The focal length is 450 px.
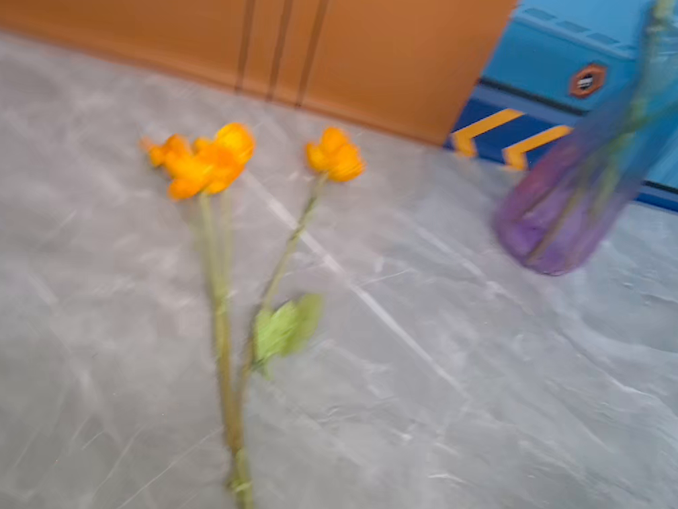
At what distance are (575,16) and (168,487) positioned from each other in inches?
23.42

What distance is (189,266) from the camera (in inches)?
13.81

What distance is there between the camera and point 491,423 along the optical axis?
1.120 ft

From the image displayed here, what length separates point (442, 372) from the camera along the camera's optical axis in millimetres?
359

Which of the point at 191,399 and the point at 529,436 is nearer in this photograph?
the point at 191,399

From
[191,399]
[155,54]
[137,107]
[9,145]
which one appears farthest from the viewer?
[155,54]

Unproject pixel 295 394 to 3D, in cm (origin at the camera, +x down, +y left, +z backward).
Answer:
(9.2, 3.1, -30.8)

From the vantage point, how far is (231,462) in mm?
265

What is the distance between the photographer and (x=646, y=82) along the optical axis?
37.9 centimetres

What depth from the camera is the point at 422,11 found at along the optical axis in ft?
1.71

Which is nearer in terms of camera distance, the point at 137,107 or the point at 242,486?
the point at 242,486

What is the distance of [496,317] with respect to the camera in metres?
0.42

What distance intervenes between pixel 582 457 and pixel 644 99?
27.7cm

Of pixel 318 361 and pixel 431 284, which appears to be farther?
pixel 431 284

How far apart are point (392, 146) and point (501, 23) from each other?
170 mm

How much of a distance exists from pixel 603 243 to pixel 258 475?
50.1 centimetres

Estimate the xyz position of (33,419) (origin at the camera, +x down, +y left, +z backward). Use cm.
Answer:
(8.9, 17.5, -24.8)

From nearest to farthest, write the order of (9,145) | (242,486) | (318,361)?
(242,486) < (318,361) < (9,145)

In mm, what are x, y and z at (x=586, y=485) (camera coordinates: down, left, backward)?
(166, -190, -333)

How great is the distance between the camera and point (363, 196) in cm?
47.5

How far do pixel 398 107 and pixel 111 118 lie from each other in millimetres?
335

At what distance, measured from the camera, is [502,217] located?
491mm

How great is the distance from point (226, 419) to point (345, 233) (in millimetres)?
205
